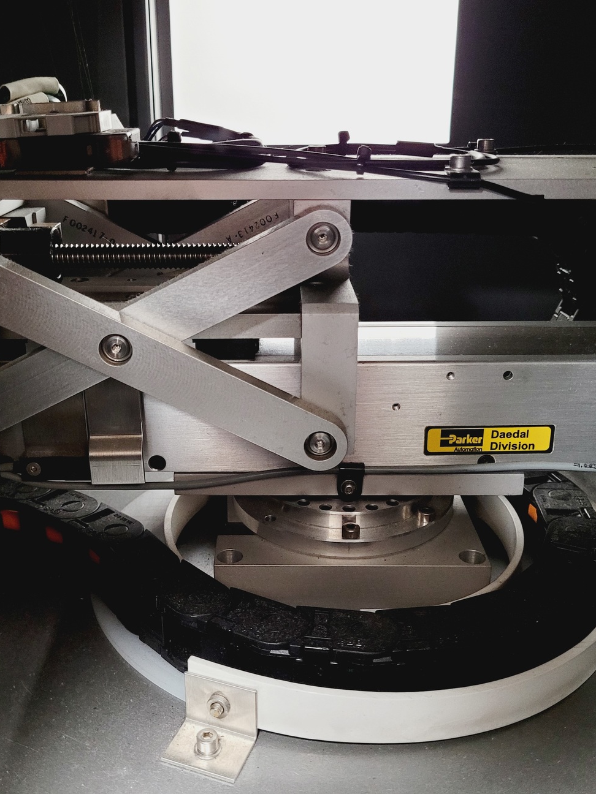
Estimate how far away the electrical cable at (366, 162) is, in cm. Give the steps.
Edge pixels: (140, 160), (543, 195)
Real size ≈ 19.4 cm
Size in pixels = √((543 - 140)² + (195 - 160)²) = 405 px
Focal length ≈ 800 px
Depth = focal length · real size / size in pixels = 800 · 19.4 / 405 = 38.3 cm
